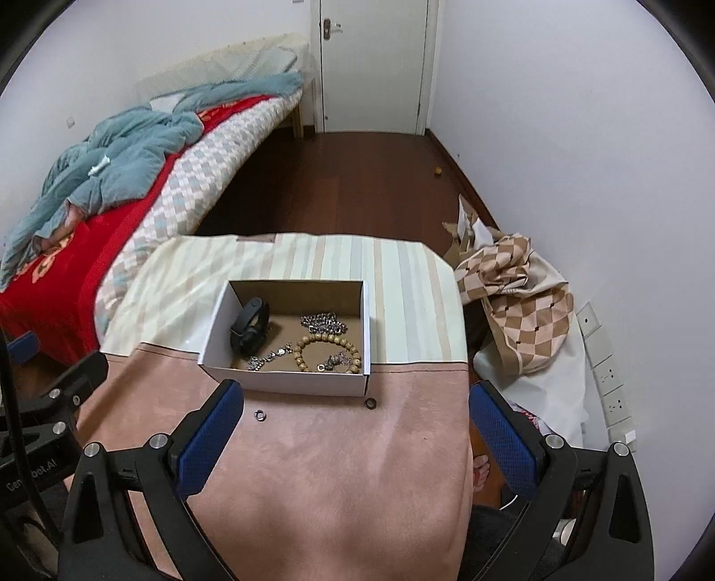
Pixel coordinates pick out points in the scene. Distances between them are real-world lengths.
pixel (x=382, y=118) ↔ pixel (x=440, y=498) distance: 2419 mm
distance from camera to pixel (x=236, y=111): 1019 mm
pixel (x=377, y=380) z distance from camera: 322 mm
pixel (x=382, y=118) z-depth: 1907 mm
nearest to cam (pixel (x=440, y=498)|pixel (x=346, y=305)): pixel (x=440, y=498)
pixel (x=556, y=379) depth (from camera): 566 mm
pixel (x=540, y=390) z distance from camera: 557 mm
